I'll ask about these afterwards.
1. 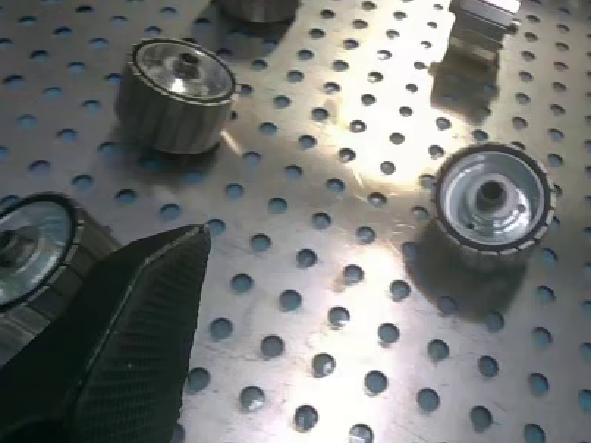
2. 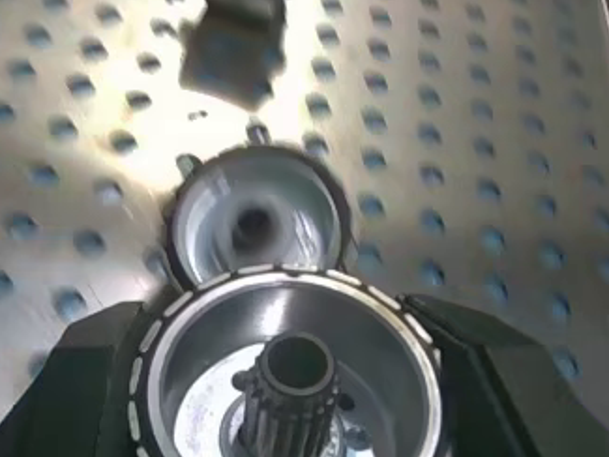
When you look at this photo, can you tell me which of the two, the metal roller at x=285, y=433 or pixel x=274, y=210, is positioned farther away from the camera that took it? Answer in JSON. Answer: {"answer": "pixel x=274, y=210"}
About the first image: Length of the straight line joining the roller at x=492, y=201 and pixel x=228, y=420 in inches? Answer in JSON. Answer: {"answer_in": 3.8}
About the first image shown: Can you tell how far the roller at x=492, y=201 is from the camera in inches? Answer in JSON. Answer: {"answer_in": 6.6}
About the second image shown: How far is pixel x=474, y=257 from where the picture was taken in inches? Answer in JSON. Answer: {"answer_in": 7.0}
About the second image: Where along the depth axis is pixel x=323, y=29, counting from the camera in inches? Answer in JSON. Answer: {"answer_in": 8.6}
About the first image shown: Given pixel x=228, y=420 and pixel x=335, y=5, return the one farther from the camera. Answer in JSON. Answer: {"answer": "pixel x=335, y=5"}
